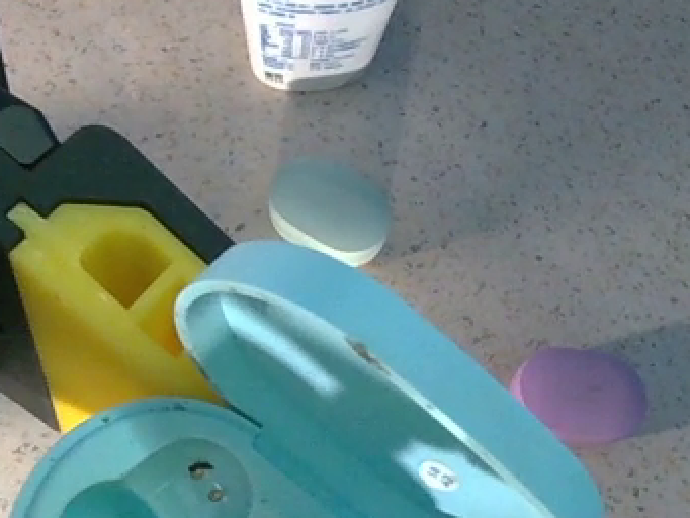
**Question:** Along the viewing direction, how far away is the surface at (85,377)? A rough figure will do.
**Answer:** 0.12 meters

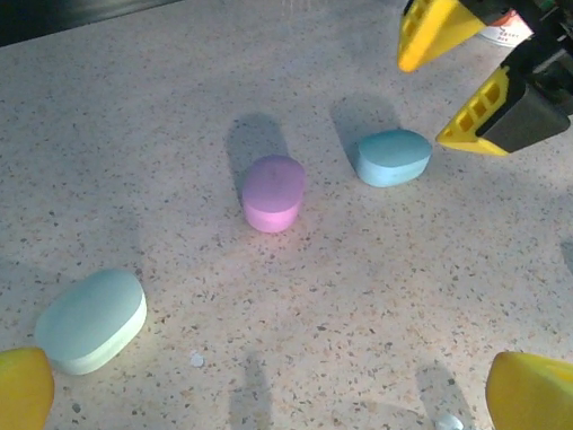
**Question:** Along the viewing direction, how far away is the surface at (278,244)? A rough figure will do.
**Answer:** 0.30 meters

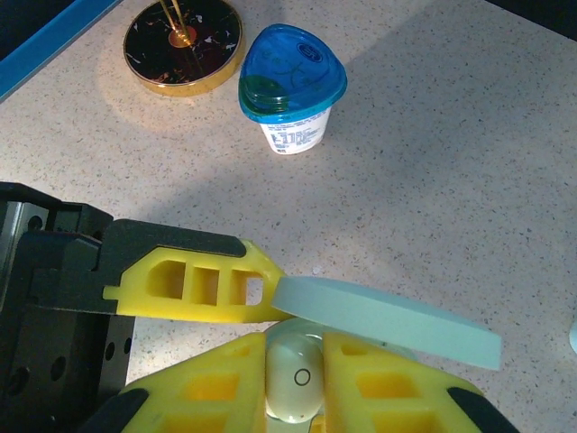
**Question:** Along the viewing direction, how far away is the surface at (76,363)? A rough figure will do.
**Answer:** 0.11 meters

